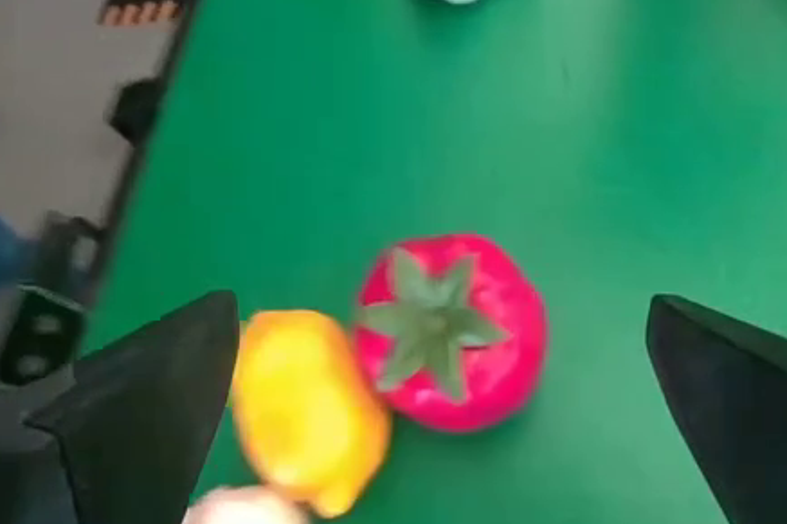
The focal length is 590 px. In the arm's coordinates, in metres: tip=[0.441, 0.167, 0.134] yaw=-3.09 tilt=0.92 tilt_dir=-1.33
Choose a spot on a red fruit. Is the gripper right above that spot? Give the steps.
Red fruit: at (449, 332)
Spot straight below the gripper: (496, 423)
Offset right in the image: about -0.010 m
Offset up in the image: about 0.022 m
Image right, in the arm's axes = (cos(yaw), sin(yaw)) = (cos(-3.09), sin(-3.09)) = (-0.999, -0.052)
Image up, in the arm's axes = (-sin(yaw), cos(yaw)) = (0.052, -0.999)
Move = offset right * image right + offset up * image up = -0.010 * (-0.999, -0.052) + 0.022 * (0.052, -0.999) = (0.011, -0.021) m
Goal = tip + move = (0.441, 0.167) + (0.011, -0.021) = (0.452, 0.146) m
Length of the move = sqrt(0.011^2 + (-0.021)^2) = 0.024 m
Lined up (within 0.02 m)? 0.024 >= 0.02, so no
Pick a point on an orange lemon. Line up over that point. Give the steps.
Orange lemon: at (305, 413)
Spot straight below the gripper: (496, 423)
Offset right in the image: about -0.061 m
Offset up in the image: about 0.003 m
Image right, in the arm's axes = (cos(yaw), sin(yaw)) = (cos(-3.09), sin(-3.09)) = (-0.999, -0.052)
Image up, in the arm's axes = (-sin(yaw), cos(yaw)) = (0.052, -0.999)
Move = offset right * image right + offset up * image up = -0.061 * (-0.999, -0.052) + 0.003 * (0.052, -0.999) = (0.061, 0.000) m
Goal = tip + move = (0.441, 0.167) + (0.061, 0.000) = (0.502, 0.167) m
Length of the move = sqrt(0.061^2 + 0.000^2) = 0.061 m
Lined up before the move (within 0.02 m)? 0.061 >= 0.02, so no
